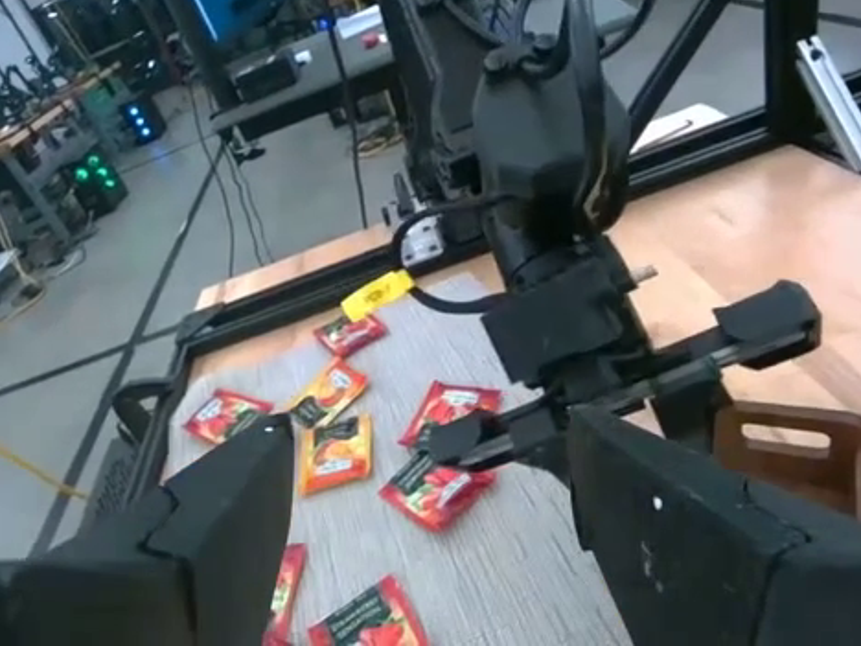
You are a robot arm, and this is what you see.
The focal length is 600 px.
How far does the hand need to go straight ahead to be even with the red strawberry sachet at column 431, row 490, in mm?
273 mm
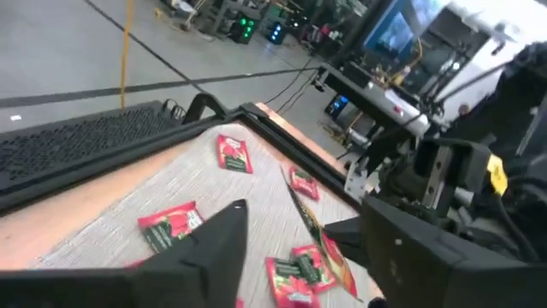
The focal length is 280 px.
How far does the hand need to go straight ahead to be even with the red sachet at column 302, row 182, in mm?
405 mm
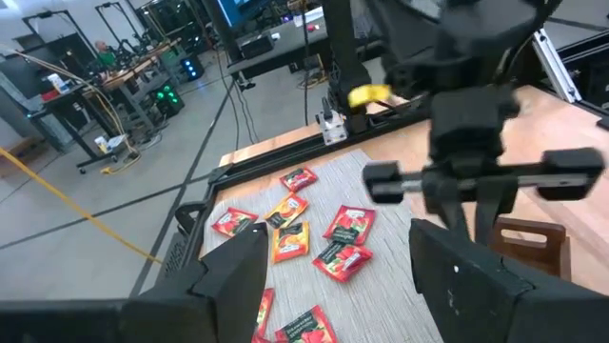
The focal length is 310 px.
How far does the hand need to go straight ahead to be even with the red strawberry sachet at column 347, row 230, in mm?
323 mm
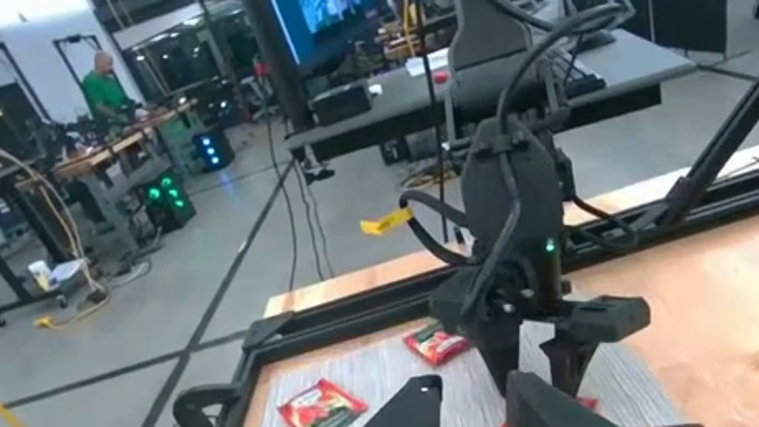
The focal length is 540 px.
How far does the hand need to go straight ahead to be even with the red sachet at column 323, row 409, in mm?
360 mm
